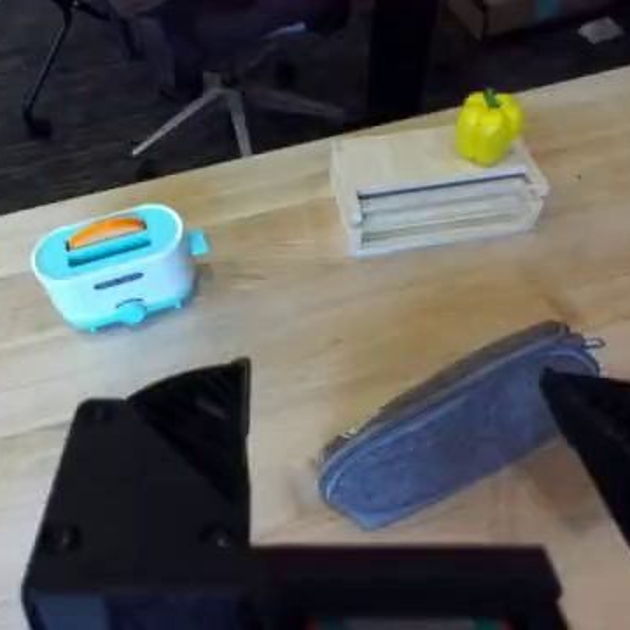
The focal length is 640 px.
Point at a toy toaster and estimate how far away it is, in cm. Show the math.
Pixel: (112, 261)
Opposite edges: (46, 290), (204, 246)
Size in the image = sqrt((204 - 46)^2 + (290 - 246)^2) = 164 px
True size ≈ 14.4 cm
Depth = focal length * true size / size in the image = 640 * 14.4 / 164 = 56.2 cm
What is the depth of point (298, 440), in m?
0.548
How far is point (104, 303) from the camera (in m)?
0.575
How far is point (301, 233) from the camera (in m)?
0.660
